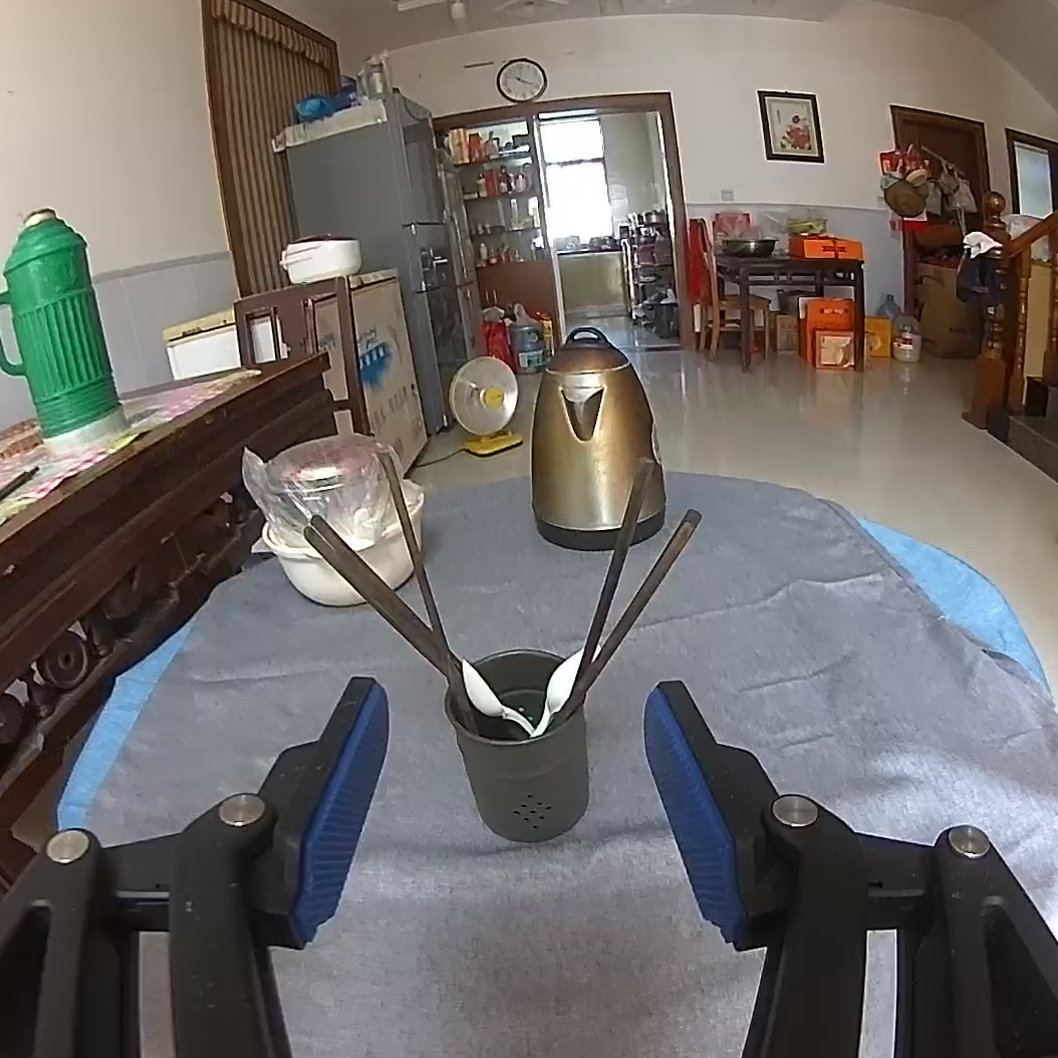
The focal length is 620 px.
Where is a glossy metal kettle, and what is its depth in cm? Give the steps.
Pixel: (594, 449)
Opposite edges: (593, 328), (600, 551)
Span in pixels = sqrt((600 - 593)^2 + (551 - 328)^2) = 223 px
True span: about 24.9 cm
Depth = focal length * true span / span in pixels = 620 * 24.9 / 223 = 69.2 cm
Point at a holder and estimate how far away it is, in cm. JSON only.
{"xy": [521, 765], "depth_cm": 32.3}
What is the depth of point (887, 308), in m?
3.964
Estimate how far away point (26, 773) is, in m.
0.412
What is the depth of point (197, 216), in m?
2.033
